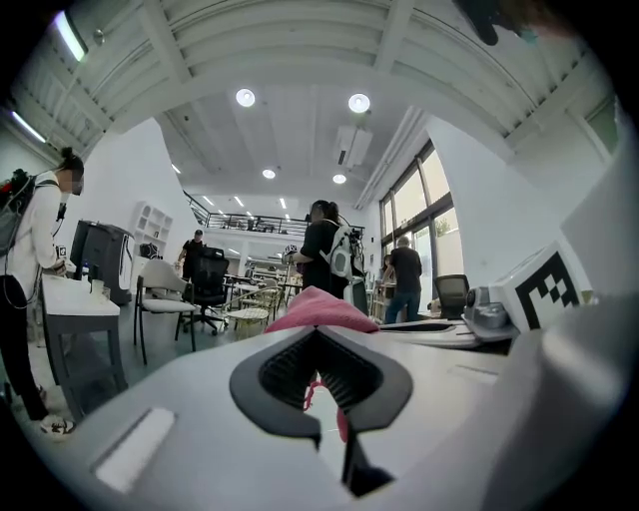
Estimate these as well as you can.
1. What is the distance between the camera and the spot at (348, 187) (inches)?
Approx. 255.9 in.
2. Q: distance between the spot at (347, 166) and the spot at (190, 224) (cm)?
Approx. 567.8 cm.
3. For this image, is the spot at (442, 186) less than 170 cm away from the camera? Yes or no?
No.
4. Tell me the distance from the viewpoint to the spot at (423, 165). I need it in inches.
Approx. 125.6 in.
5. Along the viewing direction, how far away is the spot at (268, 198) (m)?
Approx. 6.754 m.
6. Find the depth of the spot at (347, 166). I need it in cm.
Approx. 508.6 cm.
